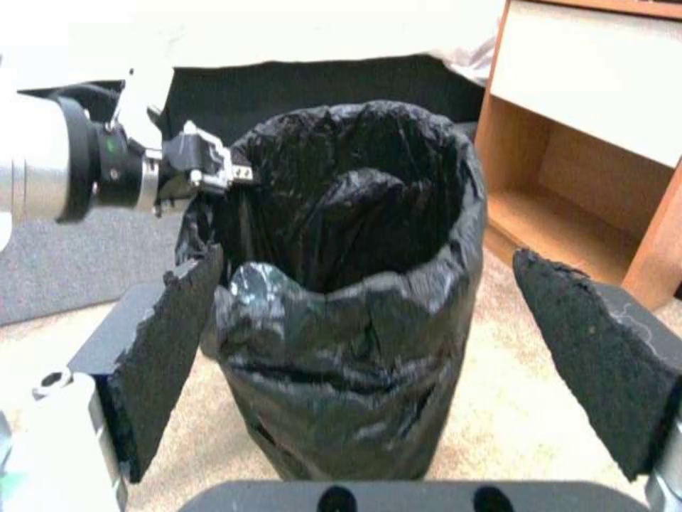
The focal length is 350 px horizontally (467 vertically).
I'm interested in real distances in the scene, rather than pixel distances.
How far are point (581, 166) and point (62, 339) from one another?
1206mm

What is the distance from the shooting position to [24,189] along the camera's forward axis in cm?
22.2

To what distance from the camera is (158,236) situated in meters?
0.620

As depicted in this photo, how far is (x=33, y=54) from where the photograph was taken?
0.446 metres

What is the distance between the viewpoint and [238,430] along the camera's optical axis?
1.601ft

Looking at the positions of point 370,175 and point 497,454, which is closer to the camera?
point 370,175

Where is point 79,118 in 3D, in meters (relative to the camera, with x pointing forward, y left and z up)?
(0.239, 0.182, 0.073)

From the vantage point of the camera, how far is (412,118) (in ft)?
1.188

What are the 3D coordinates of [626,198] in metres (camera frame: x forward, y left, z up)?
(0.862, -0.713, 0.111)

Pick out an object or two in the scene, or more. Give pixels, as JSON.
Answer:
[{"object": "bin", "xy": [341, 341]}]

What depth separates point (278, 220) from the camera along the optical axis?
41.3 centimetres

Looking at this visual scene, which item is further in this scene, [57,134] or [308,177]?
[308,177]

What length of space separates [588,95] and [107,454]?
777mm

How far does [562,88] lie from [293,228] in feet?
1.874

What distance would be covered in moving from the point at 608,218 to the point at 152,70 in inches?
41.52

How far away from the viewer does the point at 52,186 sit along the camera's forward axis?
0.756 ft

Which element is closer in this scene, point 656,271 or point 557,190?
point 656,271

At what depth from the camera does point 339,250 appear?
1.430 feet
